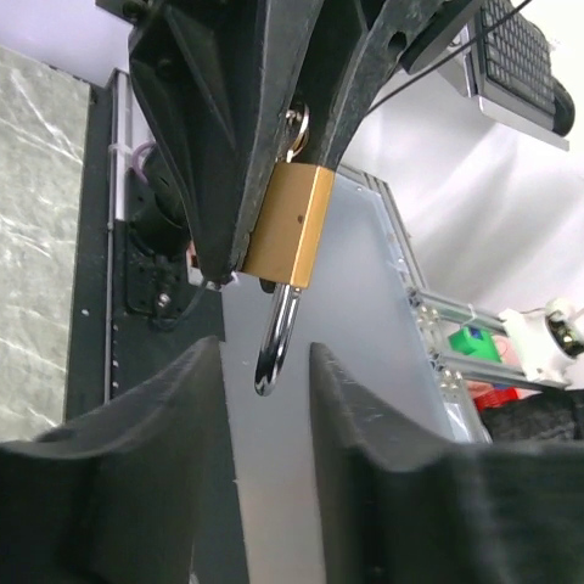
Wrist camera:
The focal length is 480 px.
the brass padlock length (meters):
0.03
